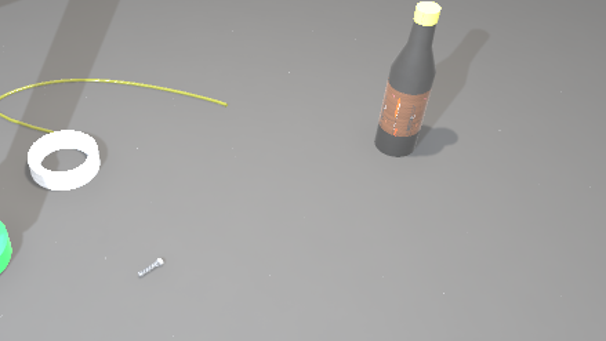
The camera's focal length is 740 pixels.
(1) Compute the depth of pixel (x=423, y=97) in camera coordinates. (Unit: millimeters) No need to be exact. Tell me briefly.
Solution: Pixel (x=423, y=97) sits about 1057 mm away.
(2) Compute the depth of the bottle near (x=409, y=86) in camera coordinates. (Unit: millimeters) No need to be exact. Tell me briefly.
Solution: The bottle near (x=409, y=86) sits about 1038 mm away.
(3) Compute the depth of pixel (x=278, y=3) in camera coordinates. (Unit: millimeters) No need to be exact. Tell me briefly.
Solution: Pixel (x=278, y=3) sits about 1405 mm away.
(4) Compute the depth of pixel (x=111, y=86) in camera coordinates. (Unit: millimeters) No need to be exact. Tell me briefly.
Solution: Pixel (x=111, y=86) sits about 1194 mm away.
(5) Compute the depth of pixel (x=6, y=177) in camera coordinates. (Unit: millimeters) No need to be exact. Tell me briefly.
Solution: Pixel (x=6, y=177) sits about 1025 mm away.
